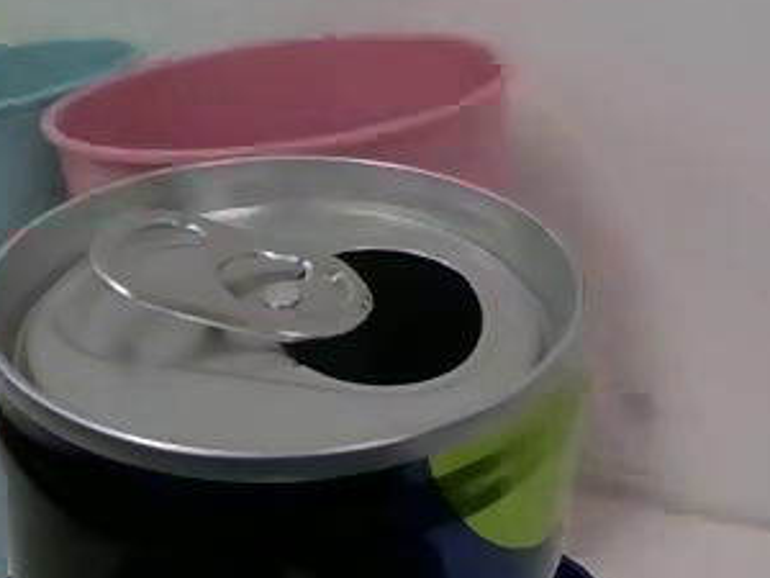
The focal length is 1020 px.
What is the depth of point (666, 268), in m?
0.416
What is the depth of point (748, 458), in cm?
42.9
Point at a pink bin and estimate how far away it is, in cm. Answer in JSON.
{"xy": [242, 106], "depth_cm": 43.2}
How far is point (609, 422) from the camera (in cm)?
45.8
